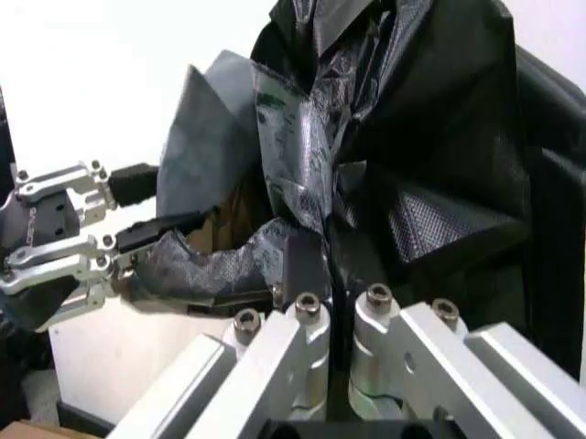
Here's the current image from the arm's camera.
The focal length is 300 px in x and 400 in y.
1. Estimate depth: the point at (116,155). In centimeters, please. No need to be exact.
The point at (116,155) sits about 52 cm away.
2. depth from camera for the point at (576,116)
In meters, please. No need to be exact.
It's 0.20 m away.
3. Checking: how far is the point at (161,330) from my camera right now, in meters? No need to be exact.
It's about 0.54 m away.
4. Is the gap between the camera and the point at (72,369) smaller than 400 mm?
no
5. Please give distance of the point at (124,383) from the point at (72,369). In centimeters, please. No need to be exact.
Straight line: 18 cm.
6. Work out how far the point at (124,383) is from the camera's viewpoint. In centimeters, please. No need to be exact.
The camera is 61 cm from the point at (124,383).
